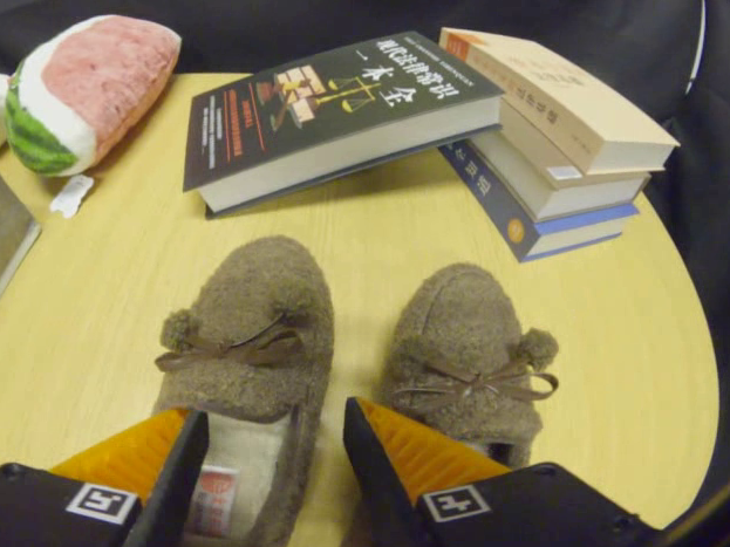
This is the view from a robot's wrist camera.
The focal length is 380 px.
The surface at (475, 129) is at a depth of 11.2in.
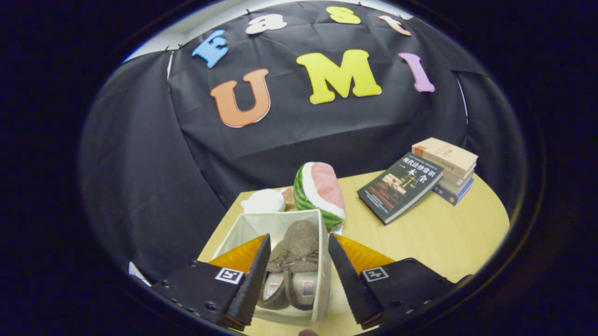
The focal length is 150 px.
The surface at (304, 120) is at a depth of 25.2in.
